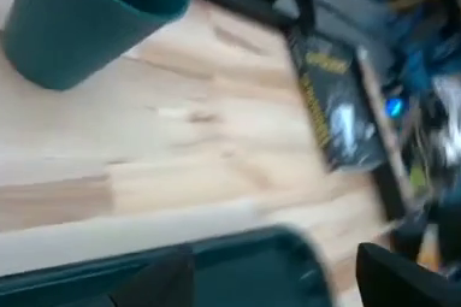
You're trying to reach the cup. Move left or right?
(A) right (B) left
(B) left
Along the approach axis only, how far from the fingertips to the cup?
(A) 20.9 centimetres (B) 37.5 centimetres (C) 11.7 centimetres
(C) 11.7 centimetres
Up or down, and how much, to bring the fingers in line with the cup in the wrist camera picture?
(A) down 7.3 centimetres (B) up 7.3 centimetres
(B) up 7.3 centimetres
